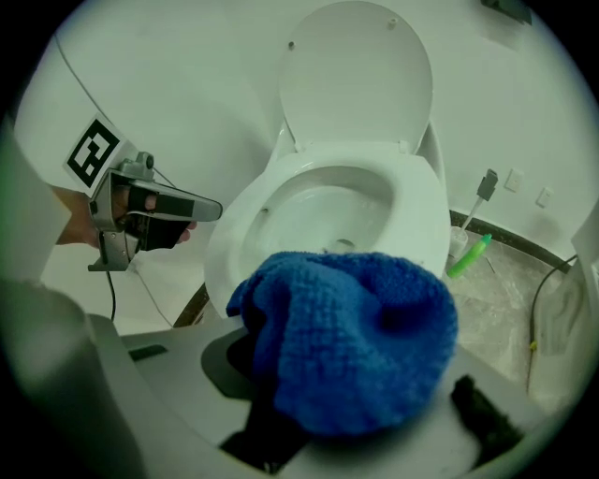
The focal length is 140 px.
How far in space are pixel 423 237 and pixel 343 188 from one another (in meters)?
0.268

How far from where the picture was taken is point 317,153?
30.9 centimetres

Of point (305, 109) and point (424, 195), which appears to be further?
point (305, 109)

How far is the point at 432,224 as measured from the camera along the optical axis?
5.16 inches

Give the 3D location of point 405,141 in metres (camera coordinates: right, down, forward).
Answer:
(0.225, -0.207, 0.229)

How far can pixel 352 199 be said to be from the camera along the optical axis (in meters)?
0.362

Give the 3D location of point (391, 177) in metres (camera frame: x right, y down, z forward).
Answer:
(0.158, -0.105, 0.211)

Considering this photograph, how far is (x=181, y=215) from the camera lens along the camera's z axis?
0.400ft

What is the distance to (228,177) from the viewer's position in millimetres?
626

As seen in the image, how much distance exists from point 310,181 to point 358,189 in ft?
0.418

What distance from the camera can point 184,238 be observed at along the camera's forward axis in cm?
15.9

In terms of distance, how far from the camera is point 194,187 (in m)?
0.508

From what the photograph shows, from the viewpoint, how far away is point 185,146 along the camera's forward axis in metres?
0.412

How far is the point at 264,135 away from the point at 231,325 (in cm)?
90.6

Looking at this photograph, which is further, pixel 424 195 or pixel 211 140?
pixel 211 140

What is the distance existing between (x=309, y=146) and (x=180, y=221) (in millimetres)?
347

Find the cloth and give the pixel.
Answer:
(352,341)

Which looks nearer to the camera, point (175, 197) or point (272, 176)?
point (175, 197)
